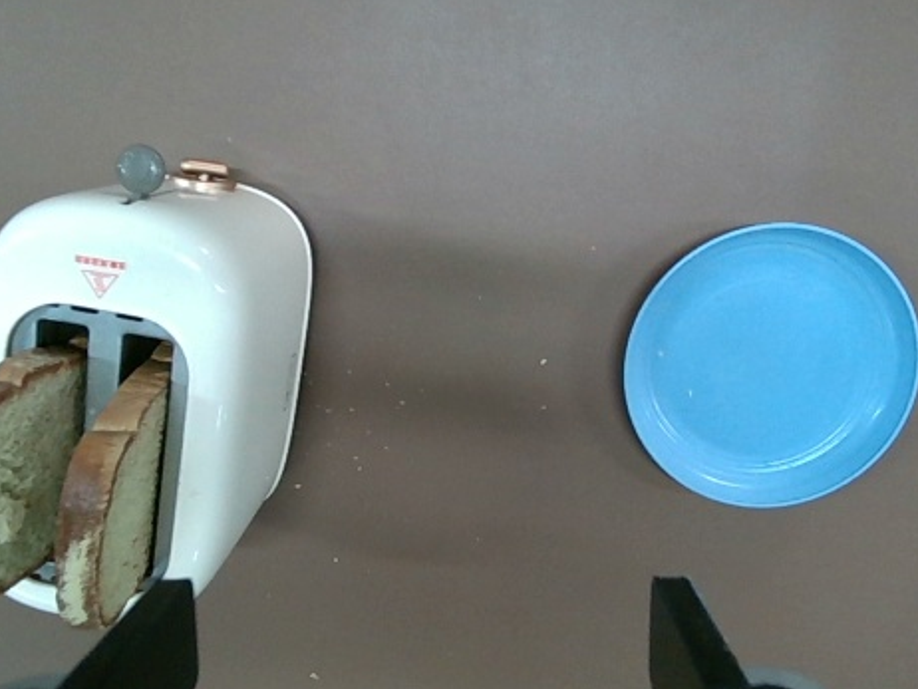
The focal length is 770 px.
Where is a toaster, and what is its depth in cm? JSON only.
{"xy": [187, 259], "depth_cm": 36.0}
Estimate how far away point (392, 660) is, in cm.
58.3
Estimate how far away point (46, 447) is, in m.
0.363
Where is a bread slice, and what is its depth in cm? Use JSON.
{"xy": [2, 437], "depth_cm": 33.0}
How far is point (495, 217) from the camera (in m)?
0.516
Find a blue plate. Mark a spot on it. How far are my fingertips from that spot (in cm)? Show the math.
Where the fingertips would meet: pixel (427, 592), depth ≈ 16.4 cm
Blue plate: pixel (775, 348), depth ≈ 52.8 cm
Ahead = object depth − fingertip depth = 52.8 − 16.4 = 36.4 cm
Right of the fingertips ≈ 21.7 cm
Down from the fingertips ≈ -3.0 cm
Distance = √(ahead² + right² + down²) = √(36.4² + 21.7² + (-3.0)²) = 42.5 cm
